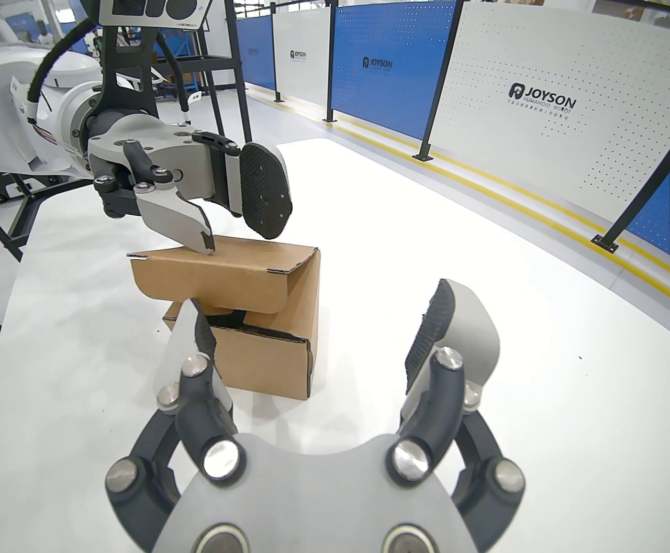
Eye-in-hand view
Prompt: Determine whether point (x=70, y=423) is positioned farther from the camera than point (x=66, y=348). Write 1 for yes and 0 for no.
Response: 0

Prompt: the depth at point (x=562, y=81) (meters)?
Response: 1.28 meters

Prompt: what is distance of point (x=326, y=132) to the camera
Measure in meters.
Response: 2.66 meters

